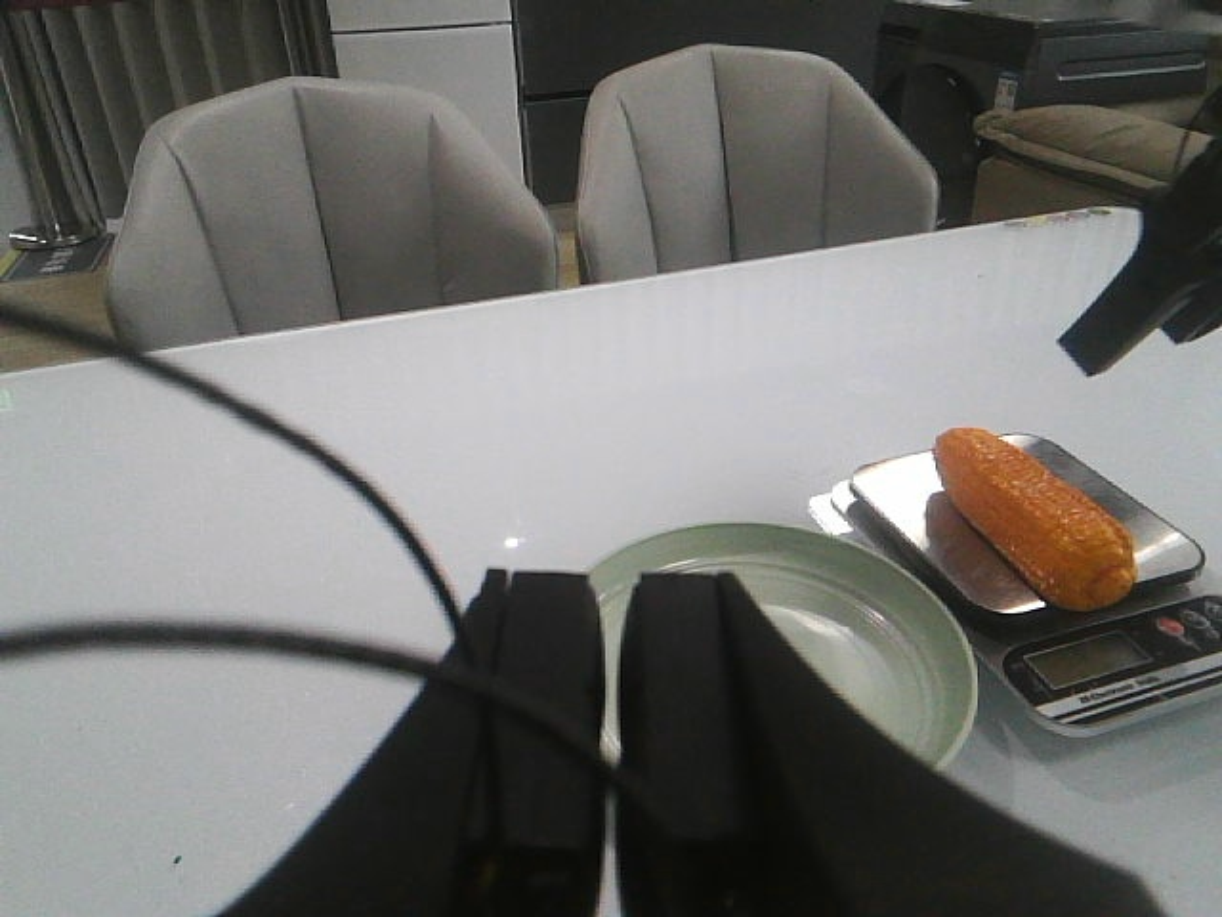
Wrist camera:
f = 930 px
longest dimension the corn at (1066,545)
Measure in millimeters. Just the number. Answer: 124
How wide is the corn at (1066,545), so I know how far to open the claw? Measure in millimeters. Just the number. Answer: 46
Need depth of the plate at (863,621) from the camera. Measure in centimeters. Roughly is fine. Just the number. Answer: 48
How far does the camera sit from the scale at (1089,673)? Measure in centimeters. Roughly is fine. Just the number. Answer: 43
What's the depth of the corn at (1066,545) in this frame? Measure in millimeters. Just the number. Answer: 431
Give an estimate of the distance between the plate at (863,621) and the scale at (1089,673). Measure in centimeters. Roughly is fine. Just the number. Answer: 10
